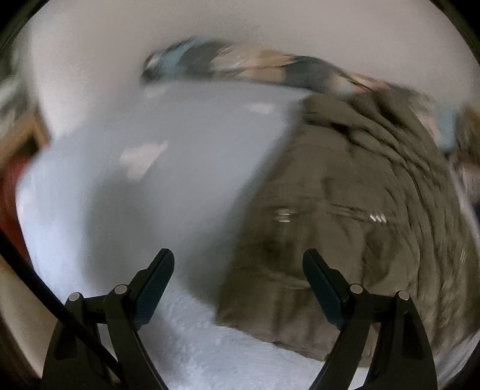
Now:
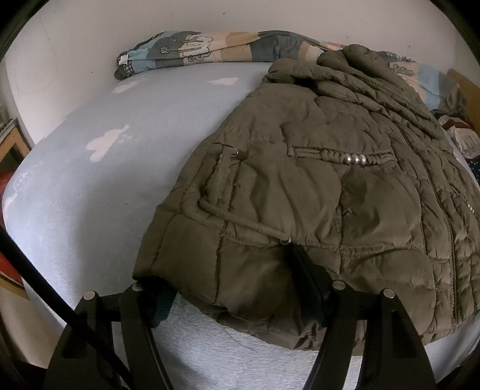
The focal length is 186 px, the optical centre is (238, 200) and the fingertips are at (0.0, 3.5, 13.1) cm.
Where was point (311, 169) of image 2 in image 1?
[344, 226]
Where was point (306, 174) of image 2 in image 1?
[341, 233]
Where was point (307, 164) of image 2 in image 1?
[342, 222]
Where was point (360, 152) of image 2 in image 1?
[382, 212]
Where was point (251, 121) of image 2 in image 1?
[299, 176]
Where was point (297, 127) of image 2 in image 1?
[336, 185]
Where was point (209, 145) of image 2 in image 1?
[267, 198]
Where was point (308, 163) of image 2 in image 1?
[342, 220]
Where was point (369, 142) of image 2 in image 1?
[389, 201]
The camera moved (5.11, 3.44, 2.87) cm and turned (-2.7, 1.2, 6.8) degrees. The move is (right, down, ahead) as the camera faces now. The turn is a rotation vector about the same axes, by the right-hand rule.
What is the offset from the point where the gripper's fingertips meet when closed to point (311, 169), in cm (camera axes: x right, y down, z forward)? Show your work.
Match in image 1: (344, 226)
Lens distortion: too large to triangulate
Depth by eye ≈ 14.7 cm
Right of the camera ≈ 6.2 cm
Down from the camera ≈ -2.7 cm
Offset = (right, down, depth) - fingertips = (6.2, -2.7, 14.7) - (0.0, 3.5, 13.1) = (6.2, -6.2, 1.6) cm
Between the fingers? no
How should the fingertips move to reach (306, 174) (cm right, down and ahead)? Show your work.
Match in image 1: (341, 233)
Lens distortion: too large to triangulate
Depth by eye ≈ 14.3 cm
Right of the camera ≈ 5.5 cm
Down from the camera ≈ -2.1 cm
Offset = (right, down, depth) - fingertips = (5.5, -2.1, 14.3) - (0.0, 3.5, 13.1) = (5.5, -5.6, 1.2) cm
Between the fingers? no
